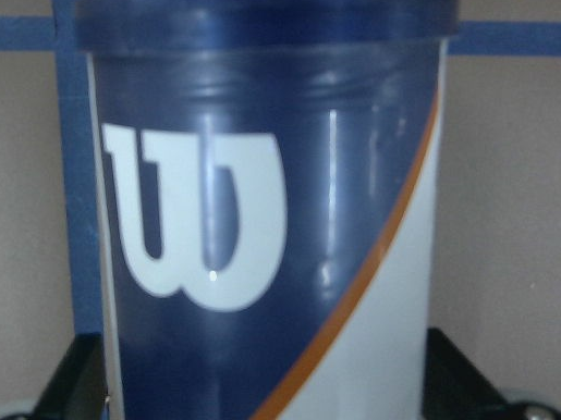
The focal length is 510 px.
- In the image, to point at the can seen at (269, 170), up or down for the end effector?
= up
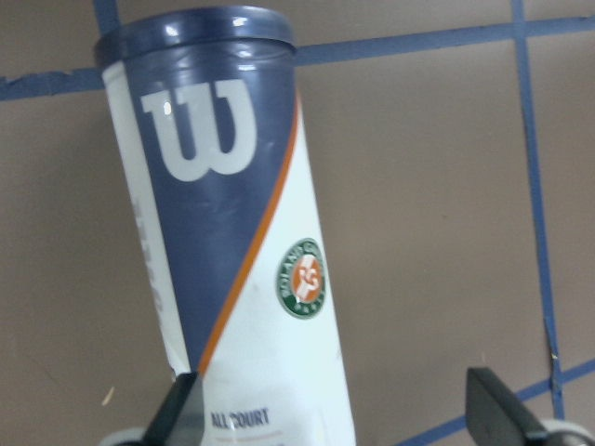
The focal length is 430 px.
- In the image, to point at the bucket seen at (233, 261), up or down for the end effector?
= up
